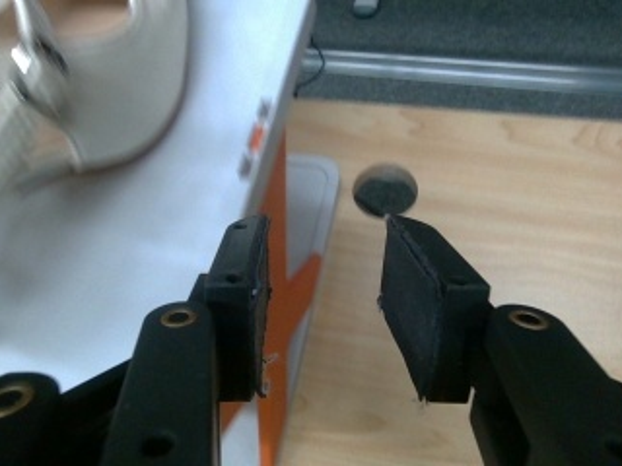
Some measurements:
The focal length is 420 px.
1. From where this photo was taken, how far away is the spot at pixel 426,247?
8.8 cm
2. How far back from the lens is the desk seen at 552,195?
31.5 cm
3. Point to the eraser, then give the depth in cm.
no eraser visible
